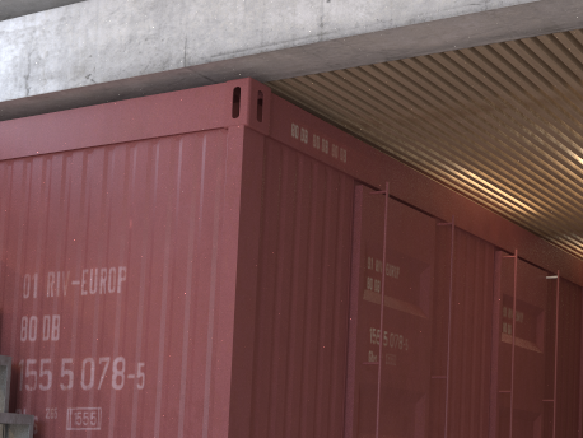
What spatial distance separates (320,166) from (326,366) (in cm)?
103

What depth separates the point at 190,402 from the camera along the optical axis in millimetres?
5124

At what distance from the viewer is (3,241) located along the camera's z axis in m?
6.04

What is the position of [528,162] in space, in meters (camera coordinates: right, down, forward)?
(1.40, -0.33, 6.63)

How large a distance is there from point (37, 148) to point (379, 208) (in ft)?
6.05

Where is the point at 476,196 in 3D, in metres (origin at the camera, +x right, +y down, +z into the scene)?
(1.23, -0.15, 7.46)

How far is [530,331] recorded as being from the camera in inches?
317

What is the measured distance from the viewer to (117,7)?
18.8ft

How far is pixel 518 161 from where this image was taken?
21.6 ft

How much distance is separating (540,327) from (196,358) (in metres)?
3.79

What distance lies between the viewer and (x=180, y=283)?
17.4ft

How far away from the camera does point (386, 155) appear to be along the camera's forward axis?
20.9 feet

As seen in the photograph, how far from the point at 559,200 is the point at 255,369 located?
121 inches

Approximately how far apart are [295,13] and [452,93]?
3.03ft

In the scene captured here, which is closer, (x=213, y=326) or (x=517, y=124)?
(x=213, y=326)

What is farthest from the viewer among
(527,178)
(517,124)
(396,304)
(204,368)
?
(527,178)

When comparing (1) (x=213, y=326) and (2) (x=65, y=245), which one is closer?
(1) (x=213, y=326)

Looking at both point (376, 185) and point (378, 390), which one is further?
point (376, 185)

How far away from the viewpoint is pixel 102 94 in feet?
19.2

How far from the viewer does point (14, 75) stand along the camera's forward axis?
6049 mm

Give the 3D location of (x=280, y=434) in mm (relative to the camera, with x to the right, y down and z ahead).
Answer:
(-55, 1038, 5321)

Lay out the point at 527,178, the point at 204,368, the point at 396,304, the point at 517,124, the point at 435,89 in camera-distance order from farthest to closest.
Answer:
the point at 527,178
the point at 396,304
the point at 517,124
the point at 435,89
the point at 204,368

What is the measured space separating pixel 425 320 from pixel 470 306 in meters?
0.73
